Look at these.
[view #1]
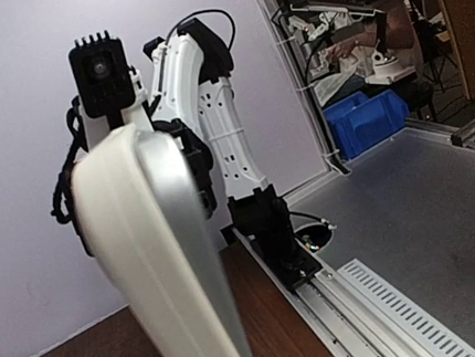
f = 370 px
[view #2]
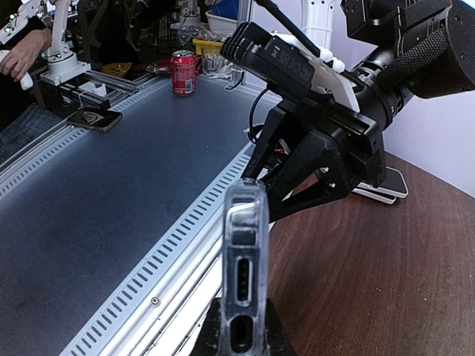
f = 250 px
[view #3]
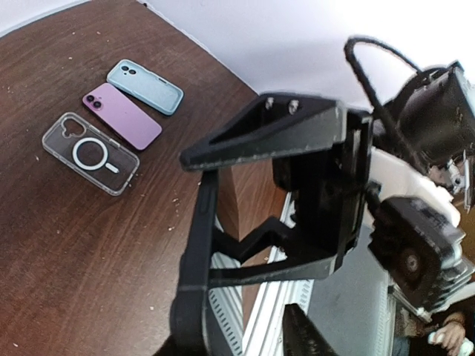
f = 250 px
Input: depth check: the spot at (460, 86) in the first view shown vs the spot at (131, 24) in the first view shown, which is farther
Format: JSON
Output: {"value": "spot at (460, 86) in the first view shown"}
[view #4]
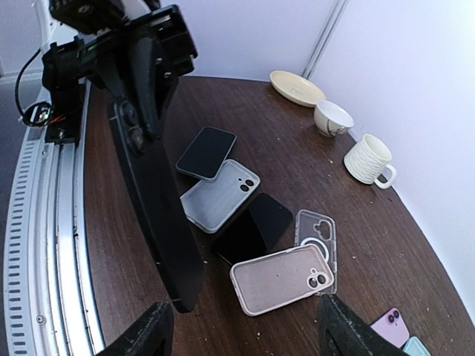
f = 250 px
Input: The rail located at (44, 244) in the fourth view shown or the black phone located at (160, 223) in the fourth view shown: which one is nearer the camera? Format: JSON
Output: {"value": "black phone"}
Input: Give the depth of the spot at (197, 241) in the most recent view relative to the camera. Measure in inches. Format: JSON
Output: {"value_in": 13.6}
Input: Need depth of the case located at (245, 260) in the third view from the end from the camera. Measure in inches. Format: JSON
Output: {"value_in": 2.2}
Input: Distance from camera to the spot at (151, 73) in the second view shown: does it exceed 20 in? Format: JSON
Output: {"value": true}
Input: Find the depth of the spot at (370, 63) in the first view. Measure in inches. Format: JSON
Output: {"value_in": 52.8}
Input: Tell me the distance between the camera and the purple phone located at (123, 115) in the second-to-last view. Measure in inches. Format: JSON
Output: {"value_in": 15.0}
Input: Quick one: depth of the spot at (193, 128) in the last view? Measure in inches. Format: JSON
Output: {"value_in": 19.9}
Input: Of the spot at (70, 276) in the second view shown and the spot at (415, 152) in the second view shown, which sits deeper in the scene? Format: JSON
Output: {"value": "spot at (415, 152) in the second view shown"}
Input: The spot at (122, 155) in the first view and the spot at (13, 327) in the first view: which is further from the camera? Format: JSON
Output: {"value": "spot at (13, 327) in the first view"}
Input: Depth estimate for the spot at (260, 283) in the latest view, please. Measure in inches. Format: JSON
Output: {"value_in": 12.5}
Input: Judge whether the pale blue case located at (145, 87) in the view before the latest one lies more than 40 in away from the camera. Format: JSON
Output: {"value": false}
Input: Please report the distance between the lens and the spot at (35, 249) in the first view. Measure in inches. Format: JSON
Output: {"value_in": 29.0}
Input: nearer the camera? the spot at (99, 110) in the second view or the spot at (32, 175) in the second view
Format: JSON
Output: {"value": "spot at (32, 175) in the second view"}
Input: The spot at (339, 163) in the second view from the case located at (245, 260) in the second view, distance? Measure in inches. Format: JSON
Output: {"value_in": 5.0}
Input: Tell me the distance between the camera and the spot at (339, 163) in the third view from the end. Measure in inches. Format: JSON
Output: {"value_in": 6.4}
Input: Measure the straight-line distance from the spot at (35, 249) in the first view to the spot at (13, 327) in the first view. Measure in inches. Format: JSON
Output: {"value_in": 9.0}
